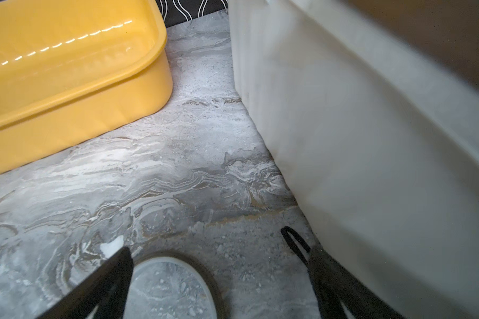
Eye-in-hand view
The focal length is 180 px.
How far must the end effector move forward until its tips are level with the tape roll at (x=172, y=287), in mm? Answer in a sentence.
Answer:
The along-axis distance from the fingertips to the tape roll at (x=172, y=287) works out to 20 millimetres.
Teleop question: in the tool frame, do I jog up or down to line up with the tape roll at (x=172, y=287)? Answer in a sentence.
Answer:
For pointing at the tape roll at (x=172, y=287), the required vertical shift in the end effector's frame is down.
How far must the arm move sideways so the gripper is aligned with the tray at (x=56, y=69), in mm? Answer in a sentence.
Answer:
The left-right offset of the tray at (x=56, y=69) with respect to the end effector is 255 millimetres left.
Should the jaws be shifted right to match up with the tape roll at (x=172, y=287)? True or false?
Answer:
False
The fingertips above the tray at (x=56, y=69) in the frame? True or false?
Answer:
False.
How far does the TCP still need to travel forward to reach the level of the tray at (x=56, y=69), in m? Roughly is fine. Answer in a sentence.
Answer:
Counting only the direction the gripper points, the tray at (x=56, y=69) is ahead of the jaw tips by 0.23 metres.
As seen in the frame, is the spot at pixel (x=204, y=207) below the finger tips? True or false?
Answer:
False.
